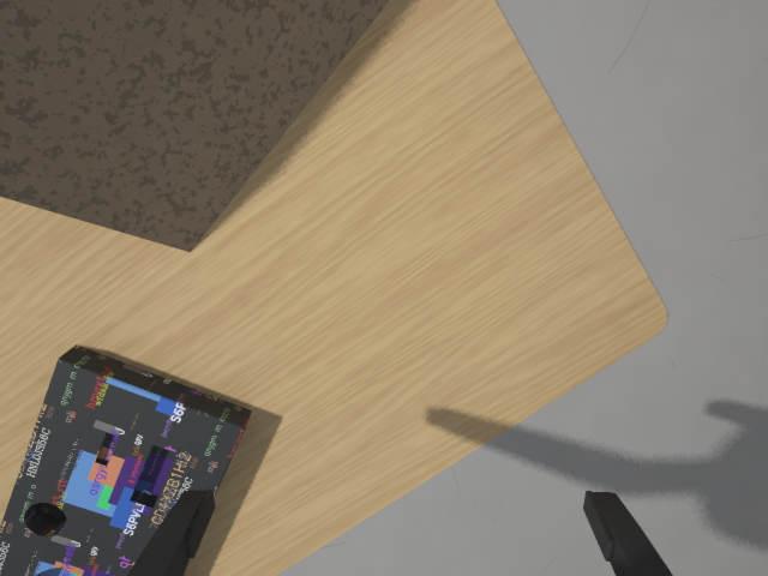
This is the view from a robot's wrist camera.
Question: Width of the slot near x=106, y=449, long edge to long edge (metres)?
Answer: 0.005

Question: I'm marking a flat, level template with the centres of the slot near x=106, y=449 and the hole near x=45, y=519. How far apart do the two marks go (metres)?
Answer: 0.043

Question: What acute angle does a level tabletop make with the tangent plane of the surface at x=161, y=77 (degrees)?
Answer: 53

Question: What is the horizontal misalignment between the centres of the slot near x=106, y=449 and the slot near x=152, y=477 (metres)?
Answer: 0.022

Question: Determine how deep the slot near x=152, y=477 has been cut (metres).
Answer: 0.007

